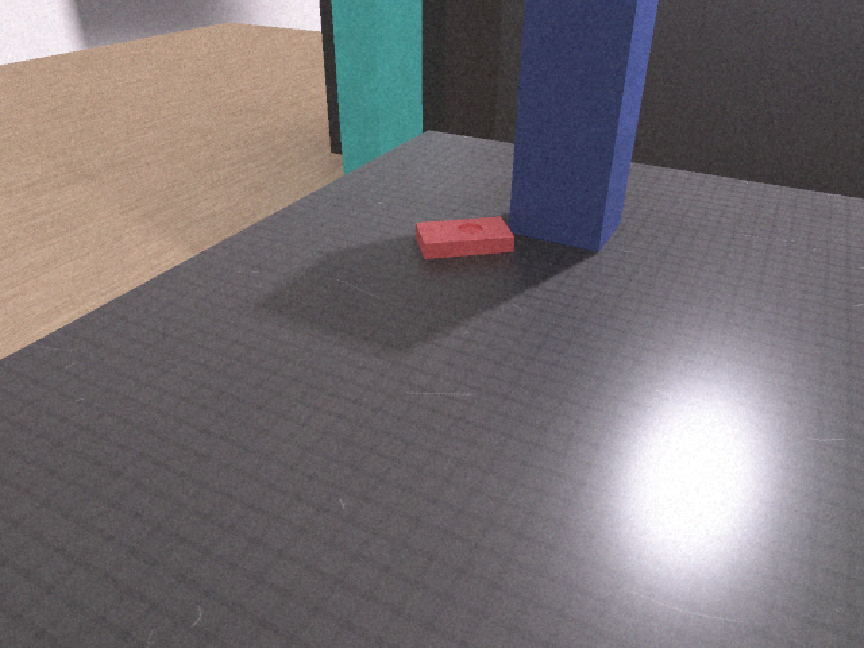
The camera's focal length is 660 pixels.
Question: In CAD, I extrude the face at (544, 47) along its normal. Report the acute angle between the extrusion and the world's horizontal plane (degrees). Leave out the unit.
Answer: 0

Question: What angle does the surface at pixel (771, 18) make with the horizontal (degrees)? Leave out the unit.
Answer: 90

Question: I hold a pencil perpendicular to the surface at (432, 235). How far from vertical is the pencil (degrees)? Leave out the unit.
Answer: 1

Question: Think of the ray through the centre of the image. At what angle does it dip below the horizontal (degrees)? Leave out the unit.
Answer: 32

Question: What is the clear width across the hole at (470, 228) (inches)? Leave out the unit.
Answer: 0.8

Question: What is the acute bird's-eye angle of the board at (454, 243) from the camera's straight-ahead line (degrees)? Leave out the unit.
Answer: 79

